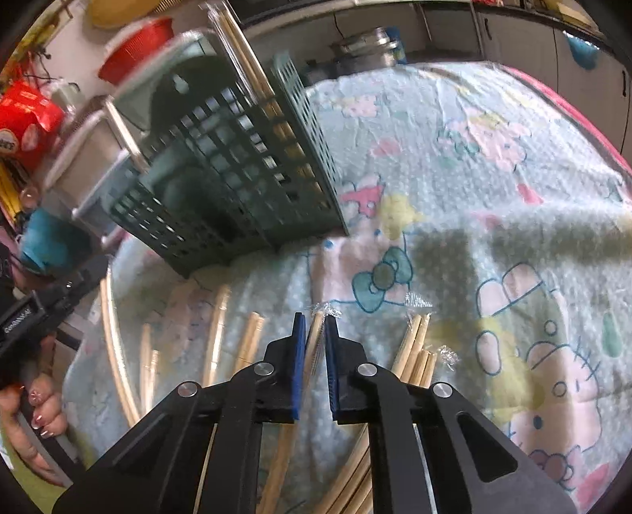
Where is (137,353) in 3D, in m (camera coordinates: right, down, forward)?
(-0.183, 0.097, 0.188)

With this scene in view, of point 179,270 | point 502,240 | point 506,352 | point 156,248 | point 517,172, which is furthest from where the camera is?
point 179,270

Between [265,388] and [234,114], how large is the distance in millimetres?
123

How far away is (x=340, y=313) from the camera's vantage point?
139 mm

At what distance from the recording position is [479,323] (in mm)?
101

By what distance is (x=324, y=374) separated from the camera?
122mm

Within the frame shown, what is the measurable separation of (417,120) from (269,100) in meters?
0.199

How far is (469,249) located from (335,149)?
0.179 m

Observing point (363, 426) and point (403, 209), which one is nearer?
point (363, 426)

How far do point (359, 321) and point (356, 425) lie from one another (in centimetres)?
5.7

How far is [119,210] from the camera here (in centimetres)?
15.2

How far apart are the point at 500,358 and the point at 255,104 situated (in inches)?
6.79

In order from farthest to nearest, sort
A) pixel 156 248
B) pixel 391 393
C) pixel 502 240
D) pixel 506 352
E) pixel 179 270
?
pixel 179 270 → pixel 156 248 → pixel 502 240 → pixel 506 352 → pixel 391 393

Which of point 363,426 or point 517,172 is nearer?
point 363,426

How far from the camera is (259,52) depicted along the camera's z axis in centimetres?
75.0

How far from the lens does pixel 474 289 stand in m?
0.109

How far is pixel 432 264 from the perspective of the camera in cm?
12.8

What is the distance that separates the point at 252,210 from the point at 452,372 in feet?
0.503

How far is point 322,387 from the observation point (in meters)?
0.118

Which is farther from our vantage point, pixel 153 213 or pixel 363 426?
pixel 153 213

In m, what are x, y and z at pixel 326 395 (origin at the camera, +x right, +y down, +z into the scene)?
(0.005, 0.073, 0.114)

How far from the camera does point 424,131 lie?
21.0 centimetres

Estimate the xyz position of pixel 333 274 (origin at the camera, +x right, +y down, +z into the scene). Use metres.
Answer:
(0.011, 0.011, 0.153)
